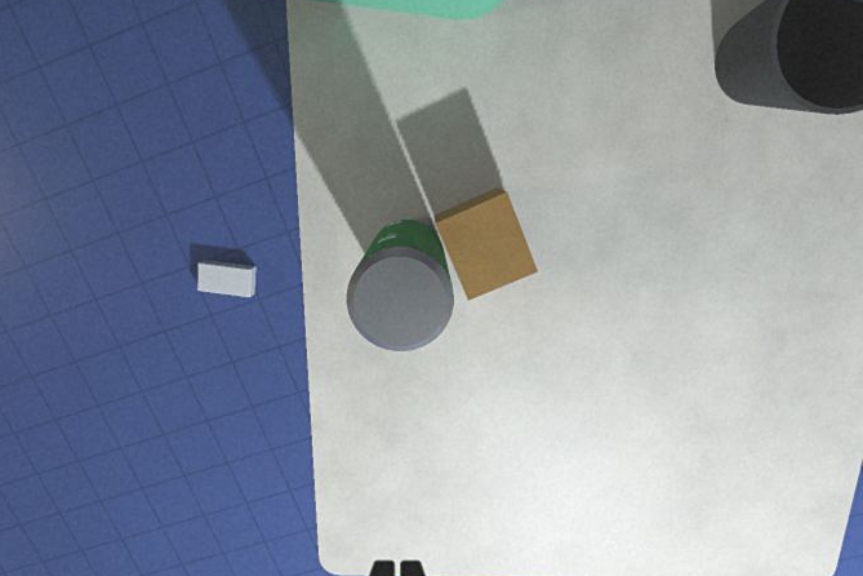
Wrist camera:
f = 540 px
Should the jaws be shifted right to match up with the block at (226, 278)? Nope
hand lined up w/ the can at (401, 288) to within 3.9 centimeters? Yep
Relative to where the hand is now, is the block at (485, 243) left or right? Right
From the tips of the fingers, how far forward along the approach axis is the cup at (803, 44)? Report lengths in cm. 28.6 centimeters
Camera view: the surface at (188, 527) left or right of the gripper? Left
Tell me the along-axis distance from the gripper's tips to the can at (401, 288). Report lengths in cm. 16.6 centimeters
